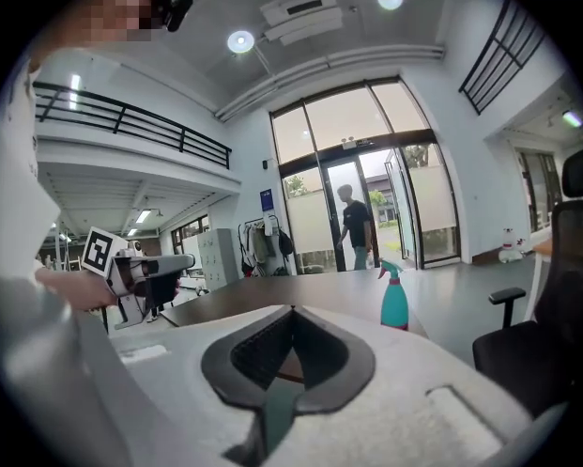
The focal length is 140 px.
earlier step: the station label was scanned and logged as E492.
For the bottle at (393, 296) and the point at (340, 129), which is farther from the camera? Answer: The point at (340, 129).
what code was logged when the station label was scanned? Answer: the station label was logged as E492.
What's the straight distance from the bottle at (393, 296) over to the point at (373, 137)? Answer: The distance is about 3.10 m.
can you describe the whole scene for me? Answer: it's a bright, high-ceilinged room with white walls, tall glass doors and black railings on the upper level. someone is walking near the doors, and another person is partly visible at the left beside a handheld device with a square black and white marker. there's a table in front, with lockers and a rack of hanging clothes further back.
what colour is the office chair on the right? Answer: black
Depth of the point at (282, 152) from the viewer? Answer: Maybe 3.08 m.
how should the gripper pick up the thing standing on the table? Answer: close gently around the middle of its body and keep it upright, without pressing the trigger.
